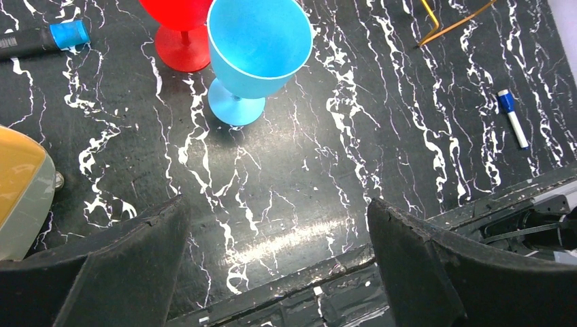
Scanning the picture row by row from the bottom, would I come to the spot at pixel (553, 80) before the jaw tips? no
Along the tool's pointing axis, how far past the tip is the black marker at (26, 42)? 22.6cm
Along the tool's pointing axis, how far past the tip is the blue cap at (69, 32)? 24.5cm
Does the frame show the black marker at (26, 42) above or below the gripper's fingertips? above
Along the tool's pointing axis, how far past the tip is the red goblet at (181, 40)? 27.9cm
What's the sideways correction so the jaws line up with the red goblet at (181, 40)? left 12.7cm
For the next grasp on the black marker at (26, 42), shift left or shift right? left
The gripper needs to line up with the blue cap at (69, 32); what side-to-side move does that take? left 24.0cm
